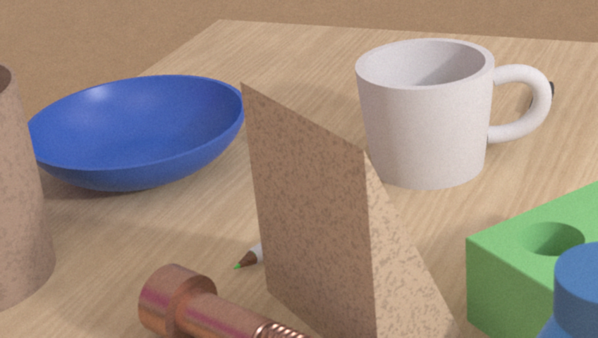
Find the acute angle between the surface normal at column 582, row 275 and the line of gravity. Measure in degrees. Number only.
0
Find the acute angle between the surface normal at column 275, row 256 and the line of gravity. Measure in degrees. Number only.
90
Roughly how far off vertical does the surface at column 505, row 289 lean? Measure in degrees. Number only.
0
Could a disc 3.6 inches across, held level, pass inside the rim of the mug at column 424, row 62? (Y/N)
N
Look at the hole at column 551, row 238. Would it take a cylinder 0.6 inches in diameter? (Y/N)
Y
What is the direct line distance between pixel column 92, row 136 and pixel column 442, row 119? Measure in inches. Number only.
8.9
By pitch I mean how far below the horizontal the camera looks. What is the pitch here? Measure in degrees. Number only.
27
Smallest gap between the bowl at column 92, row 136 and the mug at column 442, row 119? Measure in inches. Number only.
2.6
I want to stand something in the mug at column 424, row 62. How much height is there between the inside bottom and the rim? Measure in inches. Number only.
2.3
